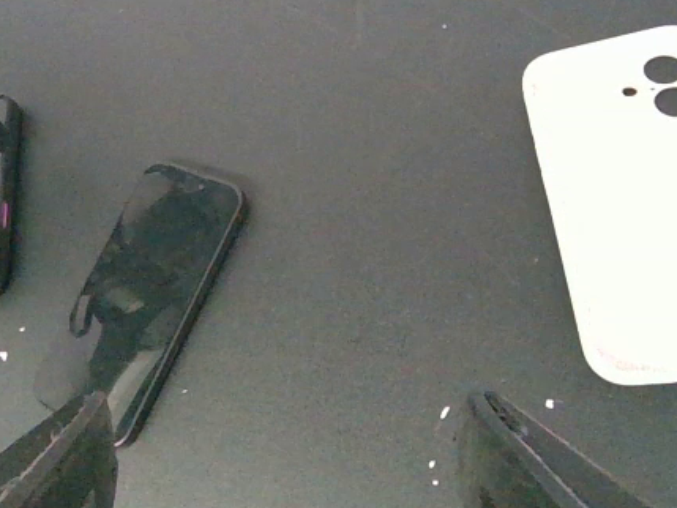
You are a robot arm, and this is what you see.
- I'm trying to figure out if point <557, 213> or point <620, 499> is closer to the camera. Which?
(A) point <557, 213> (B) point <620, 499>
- B
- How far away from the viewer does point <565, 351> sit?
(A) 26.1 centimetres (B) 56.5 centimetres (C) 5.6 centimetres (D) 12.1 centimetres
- A
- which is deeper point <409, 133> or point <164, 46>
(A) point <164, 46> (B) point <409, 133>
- A
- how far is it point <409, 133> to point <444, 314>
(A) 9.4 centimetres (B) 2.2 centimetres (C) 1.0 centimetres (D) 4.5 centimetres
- A
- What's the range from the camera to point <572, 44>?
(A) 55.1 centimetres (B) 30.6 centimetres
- B
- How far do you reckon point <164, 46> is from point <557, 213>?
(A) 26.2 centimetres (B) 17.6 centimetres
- A
